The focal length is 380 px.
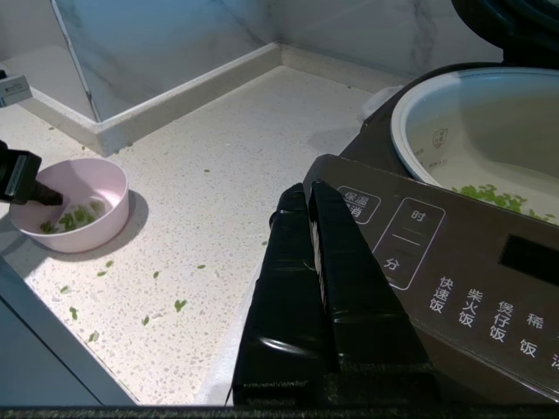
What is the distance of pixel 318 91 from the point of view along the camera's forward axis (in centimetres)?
67.9

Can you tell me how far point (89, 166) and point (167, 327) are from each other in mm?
242

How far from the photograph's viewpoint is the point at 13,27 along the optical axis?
1.703 feet

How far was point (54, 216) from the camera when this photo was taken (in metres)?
0.437

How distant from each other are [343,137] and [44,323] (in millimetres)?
549

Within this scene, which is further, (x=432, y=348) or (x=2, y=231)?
(x=2, y=231)

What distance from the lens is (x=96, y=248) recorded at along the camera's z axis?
0.414 meters

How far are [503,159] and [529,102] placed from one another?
6.0 centimetres

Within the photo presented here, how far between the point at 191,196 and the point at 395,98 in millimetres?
271

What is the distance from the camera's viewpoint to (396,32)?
0.611 meters

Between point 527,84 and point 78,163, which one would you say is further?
point 78,163

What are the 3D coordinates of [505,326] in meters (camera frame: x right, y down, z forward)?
(0.079, 0.041, 0.128)

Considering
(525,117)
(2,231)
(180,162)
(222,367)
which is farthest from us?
(180,162)

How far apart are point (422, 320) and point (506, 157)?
0.311 m

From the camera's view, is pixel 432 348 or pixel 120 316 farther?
pixel 120 316

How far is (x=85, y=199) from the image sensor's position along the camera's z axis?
0.463m

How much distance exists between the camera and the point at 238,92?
68.0 centimetres

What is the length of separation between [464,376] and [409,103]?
0.752 feet

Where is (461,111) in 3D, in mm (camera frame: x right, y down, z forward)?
(169, -91, 343)

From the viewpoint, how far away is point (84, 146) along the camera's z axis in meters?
0.556

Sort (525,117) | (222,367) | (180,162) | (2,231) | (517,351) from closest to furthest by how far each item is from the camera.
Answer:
(517,351) → (222,367) → (525,117) → (2,231) → (180,162)

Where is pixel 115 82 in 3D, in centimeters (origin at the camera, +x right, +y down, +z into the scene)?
(-22.7, -17.6, 51.8)

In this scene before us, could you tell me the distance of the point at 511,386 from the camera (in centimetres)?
11.6
